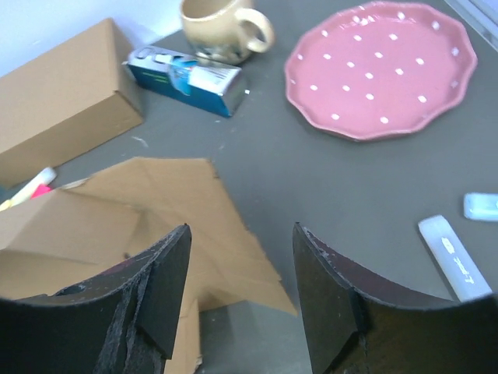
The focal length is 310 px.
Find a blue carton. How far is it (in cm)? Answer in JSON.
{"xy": [212, 86], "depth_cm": 37.7}
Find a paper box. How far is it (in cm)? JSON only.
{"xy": [71, 99], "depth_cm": 42.4}
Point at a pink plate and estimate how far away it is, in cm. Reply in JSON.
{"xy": [381, 68], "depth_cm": 34.9}
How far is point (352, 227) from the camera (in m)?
0.295
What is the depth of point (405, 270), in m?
0.265
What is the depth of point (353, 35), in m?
0.380
